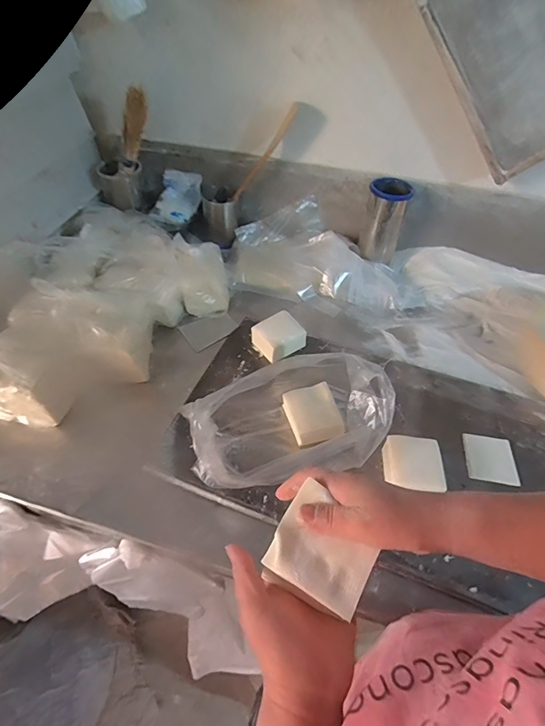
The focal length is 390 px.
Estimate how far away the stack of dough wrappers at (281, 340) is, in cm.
74.6
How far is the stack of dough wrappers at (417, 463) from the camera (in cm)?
57.5
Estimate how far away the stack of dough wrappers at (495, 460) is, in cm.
61.6
